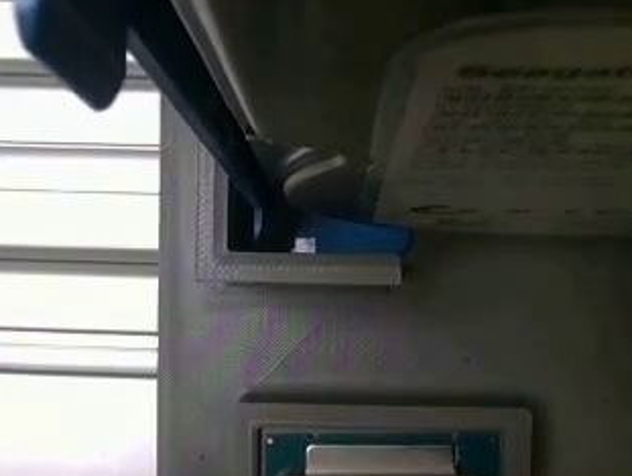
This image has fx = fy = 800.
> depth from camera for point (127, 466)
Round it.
approx. 7 in
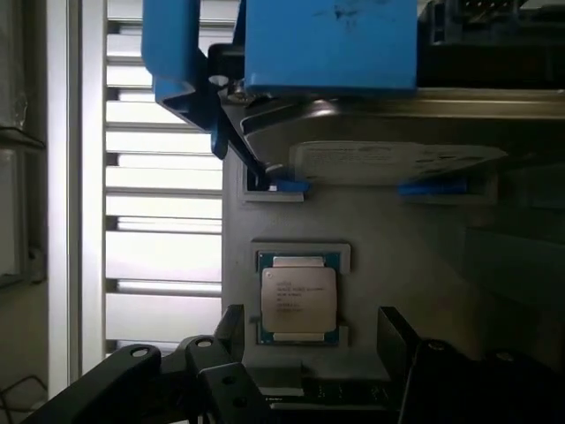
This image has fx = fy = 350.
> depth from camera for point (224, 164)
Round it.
approx. 8 in
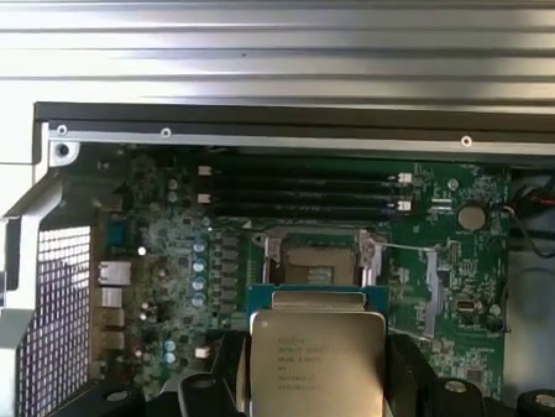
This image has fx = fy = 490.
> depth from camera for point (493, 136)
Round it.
approx. 9 in
